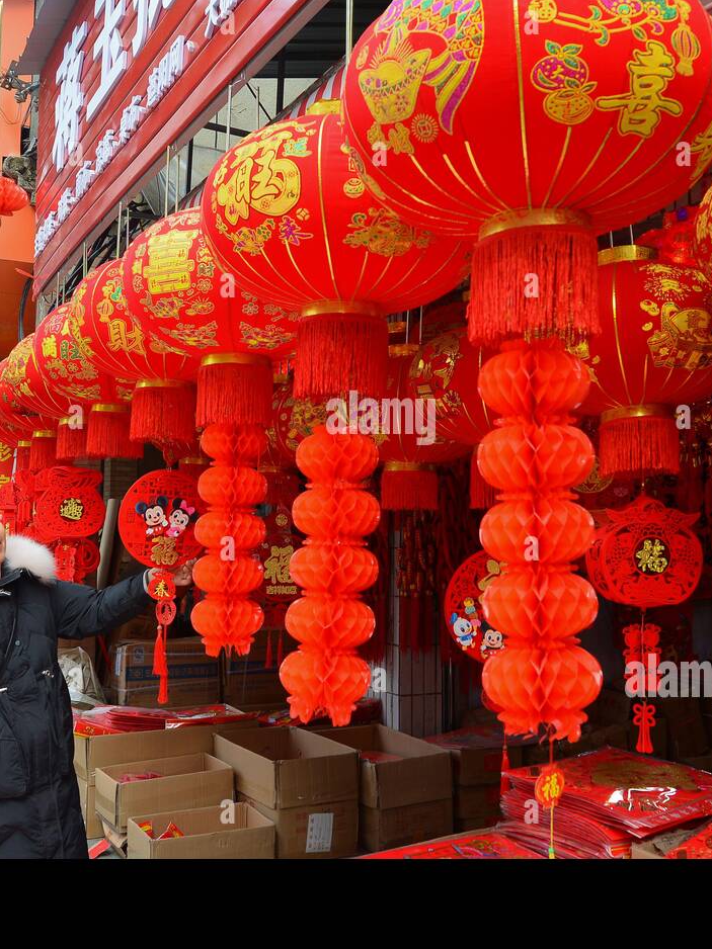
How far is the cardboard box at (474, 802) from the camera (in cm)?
448.8
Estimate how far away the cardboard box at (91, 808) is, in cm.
453.9
